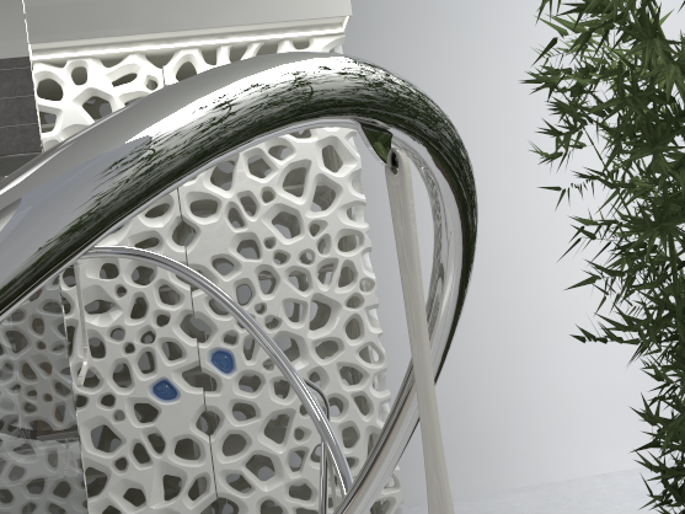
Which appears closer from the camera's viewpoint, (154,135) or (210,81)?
(154,135)

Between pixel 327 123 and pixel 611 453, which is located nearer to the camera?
pixel 327 123

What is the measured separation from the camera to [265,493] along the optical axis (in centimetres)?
592

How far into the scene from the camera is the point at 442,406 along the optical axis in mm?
8309

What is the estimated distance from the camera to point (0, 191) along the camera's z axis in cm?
60

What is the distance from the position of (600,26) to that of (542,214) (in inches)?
213

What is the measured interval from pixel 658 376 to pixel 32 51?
3.59m

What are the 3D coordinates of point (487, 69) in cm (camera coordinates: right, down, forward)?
(113, -146, 843)

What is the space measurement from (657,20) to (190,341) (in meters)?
3.68

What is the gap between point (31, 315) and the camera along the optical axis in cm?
365

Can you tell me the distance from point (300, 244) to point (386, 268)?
2.39 m

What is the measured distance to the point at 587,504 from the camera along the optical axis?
24.5 ft

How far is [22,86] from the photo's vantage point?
3671 millimetres

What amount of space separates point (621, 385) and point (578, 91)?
487cm

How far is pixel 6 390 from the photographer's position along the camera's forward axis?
3636 mm

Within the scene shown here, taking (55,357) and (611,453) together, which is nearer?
(55,357)

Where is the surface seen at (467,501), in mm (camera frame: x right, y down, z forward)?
(941, 1832, 8118)

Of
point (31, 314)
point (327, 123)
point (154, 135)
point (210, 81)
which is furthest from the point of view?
point (31, 314)

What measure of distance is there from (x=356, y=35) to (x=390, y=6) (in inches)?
13.7

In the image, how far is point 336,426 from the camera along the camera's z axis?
597cm

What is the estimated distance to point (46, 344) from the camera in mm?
3650

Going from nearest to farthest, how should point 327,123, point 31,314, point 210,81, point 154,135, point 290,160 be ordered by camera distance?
point 154,135
point 210,81
point 327,123
point 31,314
point 290,160

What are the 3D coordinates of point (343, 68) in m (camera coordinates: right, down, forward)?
(0.00, -0.15, 0.86)
